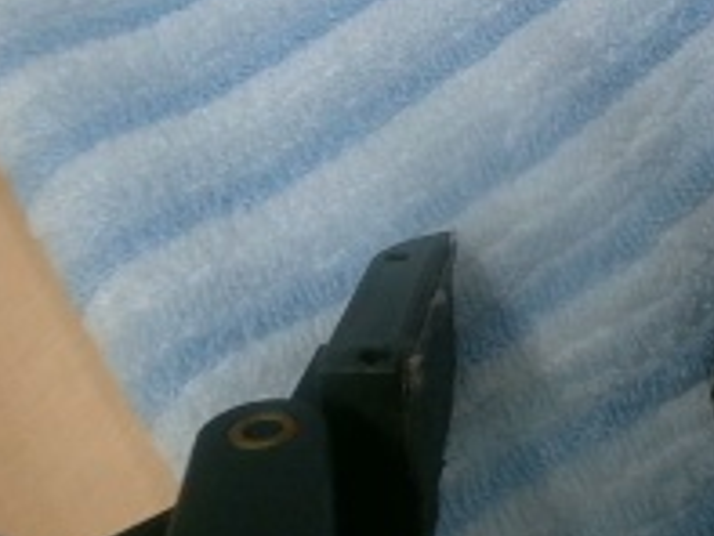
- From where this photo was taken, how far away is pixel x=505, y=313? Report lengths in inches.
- About 4.0 in.
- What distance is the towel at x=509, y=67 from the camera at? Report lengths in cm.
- The depth is 12.7 cm.
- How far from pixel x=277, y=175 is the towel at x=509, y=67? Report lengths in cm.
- approx 4.1 cm
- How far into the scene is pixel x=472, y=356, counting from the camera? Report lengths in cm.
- Estimated at 10.1 cm.
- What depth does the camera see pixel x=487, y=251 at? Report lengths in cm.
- Roughly 10.9 cm from the viewpoint.
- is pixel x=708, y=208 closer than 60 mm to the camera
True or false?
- False.
